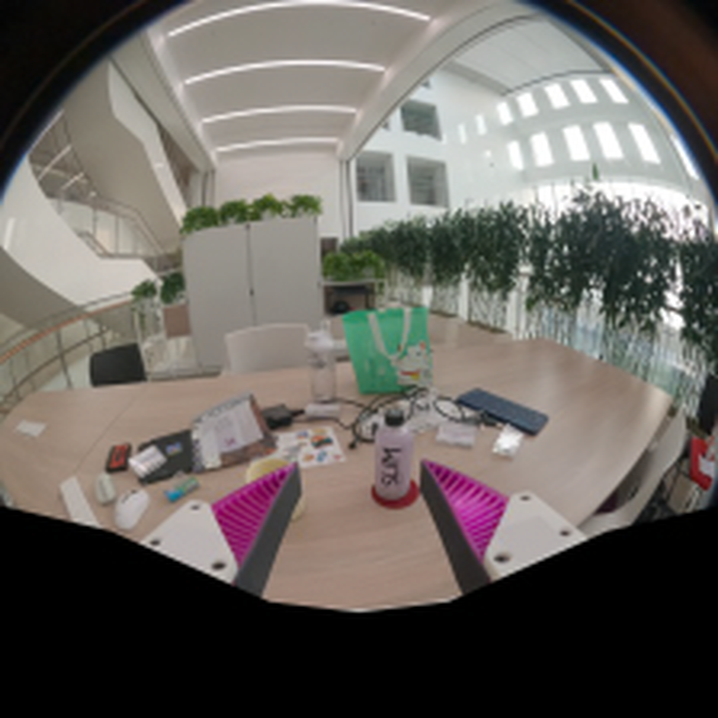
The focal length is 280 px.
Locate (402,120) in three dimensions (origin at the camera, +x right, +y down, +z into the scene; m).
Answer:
(1.157, -6.616, 5.563)

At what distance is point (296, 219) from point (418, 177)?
211.93 inches

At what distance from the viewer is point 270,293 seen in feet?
9.558

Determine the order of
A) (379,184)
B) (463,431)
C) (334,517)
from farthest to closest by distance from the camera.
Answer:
(379,184) > (463,431) > (334,517)

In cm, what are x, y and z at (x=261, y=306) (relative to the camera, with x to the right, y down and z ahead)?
(-109.6, -56.5, 291.9)

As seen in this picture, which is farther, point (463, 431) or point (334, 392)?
point (334, 392)

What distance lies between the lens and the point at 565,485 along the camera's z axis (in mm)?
408

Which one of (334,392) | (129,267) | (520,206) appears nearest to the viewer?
(334,392)

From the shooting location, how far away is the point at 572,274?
1.979 m

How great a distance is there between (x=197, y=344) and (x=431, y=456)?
3.029 m

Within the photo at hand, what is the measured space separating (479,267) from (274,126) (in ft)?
21.617

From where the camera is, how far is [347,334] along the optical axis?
0.866 metres

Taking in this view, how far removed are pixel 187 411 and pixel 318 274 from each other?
8.184ft

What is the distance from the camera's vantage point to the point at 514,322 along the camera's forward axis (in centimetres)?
304.9

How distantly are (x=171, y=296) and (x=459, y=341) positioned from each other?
11.482 feet

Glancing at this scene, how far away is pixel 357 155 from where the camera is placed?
21.481ft

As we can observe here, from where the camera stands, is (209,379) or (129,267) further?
(129,267)

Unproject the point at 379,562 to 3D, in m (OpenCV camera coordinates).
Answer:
(0.028, 0.305, 0.332)

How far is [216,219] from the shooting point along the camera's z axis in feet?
8.381

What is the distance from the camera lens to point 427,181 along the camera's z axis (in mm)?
6299

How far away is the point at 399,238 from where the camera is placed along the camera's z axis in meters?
4.390

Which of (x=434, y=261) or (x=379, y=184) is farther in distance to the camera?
(x=379, y=184)

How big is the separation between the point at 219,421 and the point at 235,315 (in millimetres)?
2466
